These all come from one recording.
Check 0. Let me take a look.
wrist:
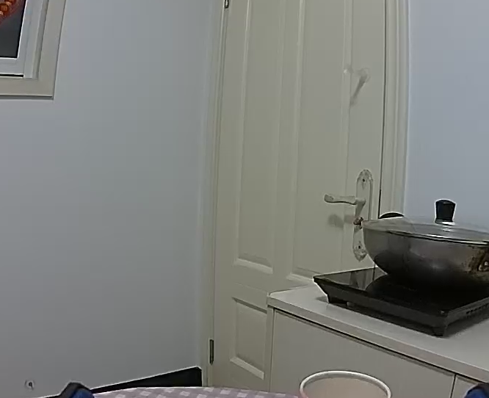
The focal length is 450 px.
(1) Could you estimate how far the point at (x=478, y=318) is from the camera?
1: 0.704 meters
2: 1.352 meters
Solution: 1
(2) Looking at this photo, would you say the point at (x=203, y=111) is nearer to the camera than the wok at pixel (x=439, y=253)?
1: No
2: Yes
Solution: 1
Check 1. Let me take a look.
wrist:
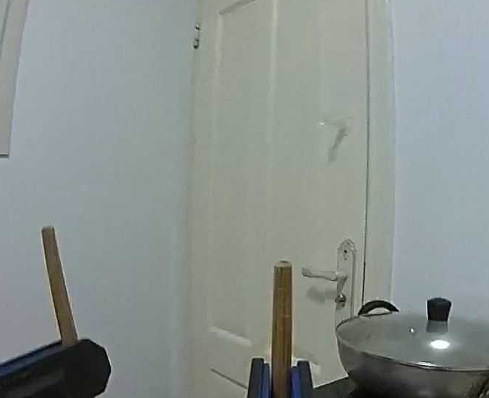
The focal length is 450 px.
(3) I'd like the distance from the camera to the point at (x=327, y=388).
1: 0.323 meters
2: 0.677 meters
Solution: 2
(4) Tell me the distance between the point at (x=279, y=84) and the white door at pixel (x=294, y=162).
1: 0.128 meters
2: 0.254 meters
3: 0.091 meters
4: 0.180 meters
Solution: 2
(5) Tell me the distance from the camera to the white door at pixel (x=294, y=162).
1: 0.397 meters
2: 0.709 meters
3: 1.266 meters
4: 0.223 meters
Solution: 3
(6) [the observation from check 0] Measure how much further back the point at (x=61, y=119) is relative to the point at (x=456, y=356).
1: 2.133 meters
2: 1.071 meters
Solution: 2
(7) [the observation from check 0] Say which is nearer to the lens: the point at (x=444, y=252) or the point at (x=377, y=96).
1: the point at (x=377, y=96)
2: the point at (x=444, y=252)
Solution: 2
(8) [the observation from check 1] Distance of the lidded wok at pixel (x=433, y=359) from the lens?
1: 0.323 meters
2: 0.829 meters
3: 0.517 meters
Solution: 3
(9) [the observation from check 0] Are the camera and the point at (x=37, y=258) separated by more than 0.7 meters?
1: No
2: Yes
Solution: 2
